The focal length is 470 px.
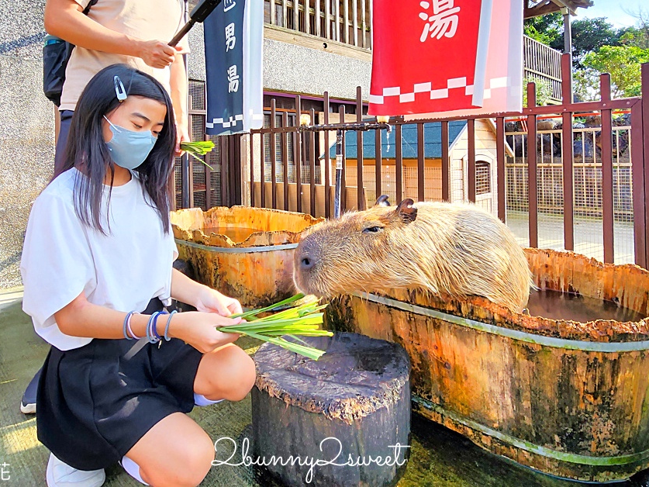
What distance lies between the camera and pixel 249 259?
3.20 meters

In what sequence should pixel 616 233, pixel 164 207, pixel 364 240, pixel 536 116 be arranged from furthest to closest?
pixel 616 233, pixel 536 116, pixel 364 240, pixel 164 207

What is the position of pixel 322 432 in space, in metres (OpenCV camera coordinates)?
(-0.01, 0.63, 1.58)

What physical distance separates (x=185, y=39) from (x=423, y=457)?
7.45 feet

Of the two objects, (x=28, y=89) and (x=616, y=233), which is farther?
(x=616, y=233)

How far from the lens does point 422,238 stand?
193 cm

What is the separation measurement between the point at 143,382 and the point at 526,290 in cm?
155

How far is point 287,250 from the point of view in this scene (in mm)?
3240

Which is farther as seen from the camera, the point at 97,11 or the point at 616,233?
the point at 616,233

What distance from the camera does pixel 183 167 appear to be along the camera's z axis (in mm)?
5206

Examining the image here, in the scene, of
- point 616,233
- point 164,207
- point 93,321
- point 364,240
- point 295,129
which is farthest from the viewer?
point 616,233

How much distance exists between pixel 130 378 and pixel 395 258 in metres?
1.05

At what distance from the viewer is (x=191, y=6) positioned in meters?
6.02

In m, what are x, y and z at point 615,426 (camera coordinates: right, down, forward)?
(0.98, 0.61, 1.62)

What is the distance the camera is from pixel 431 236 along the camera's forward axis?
1.94 metres

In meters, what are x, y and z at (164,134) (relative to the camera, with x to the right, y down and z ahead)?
(-0.56, -0.38, 1.64)

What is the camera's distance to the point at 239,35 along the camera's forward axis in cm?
453

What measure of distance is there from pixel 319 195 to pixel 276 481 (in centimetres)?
447

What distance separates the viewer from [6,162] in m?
4.35

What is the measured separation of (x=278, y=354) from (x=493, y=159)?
5.20 m

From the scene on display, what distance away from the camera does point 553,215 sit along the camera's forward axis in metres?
5.94

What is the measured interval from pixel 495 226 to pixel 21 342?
3019 millimetres

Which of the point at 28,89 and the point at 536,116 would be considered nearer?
the point at 536,116
